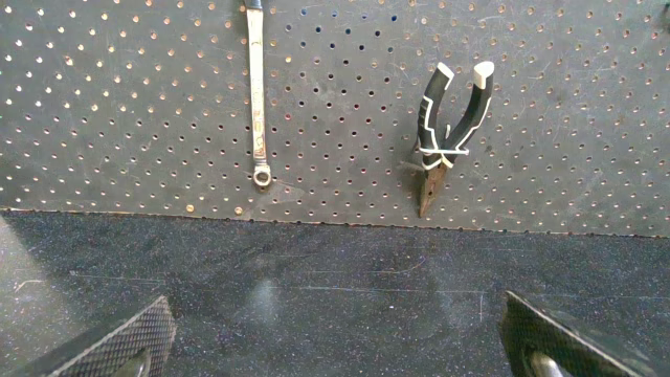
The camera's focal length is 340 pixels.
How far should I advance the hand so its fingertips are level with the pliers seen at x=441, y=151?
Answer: 0.226 m
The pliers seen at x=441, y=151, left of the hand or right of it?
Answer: right
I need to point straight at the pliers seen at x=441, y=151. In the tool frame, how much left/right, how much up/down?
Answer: 0.088 m to the right, then 0.032 m down
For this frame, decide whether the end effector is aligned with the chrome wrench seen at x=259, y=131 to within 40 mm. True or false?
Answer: false
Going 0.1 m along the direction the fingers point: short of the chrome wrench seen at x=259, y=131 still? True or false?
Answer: true
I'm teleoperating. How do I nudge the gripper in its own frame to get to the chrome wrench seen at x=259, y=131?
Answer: 0.084 m to the left, then 0.024 m down, then 0.248 m forward
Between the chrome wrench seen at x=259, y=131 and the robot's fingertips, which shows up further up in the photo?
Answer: the chrome wrench seen at x=259, y=131
